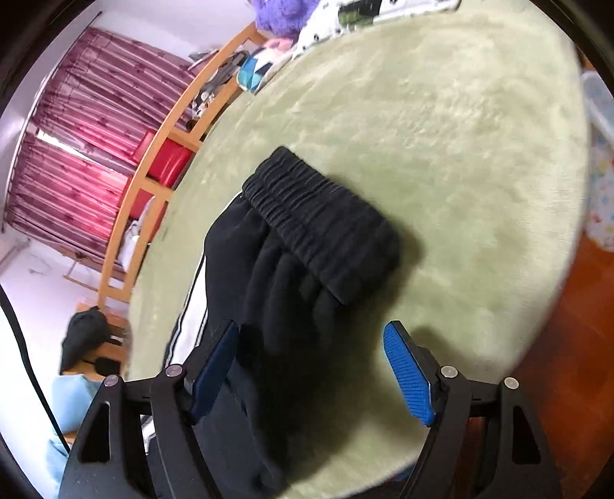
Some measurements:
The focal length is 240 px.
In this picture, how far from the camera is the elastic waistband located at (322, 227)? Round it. 14 cm
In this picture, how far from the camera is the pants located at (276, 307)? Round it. 13 cm
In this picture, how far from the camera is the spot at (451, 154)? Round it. 14 cm
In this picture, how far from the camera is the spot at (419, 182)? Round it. 16 cm
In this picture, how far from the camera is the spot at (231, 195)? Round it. 43 cm
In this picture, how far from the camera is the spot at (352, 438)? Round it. 13 cm
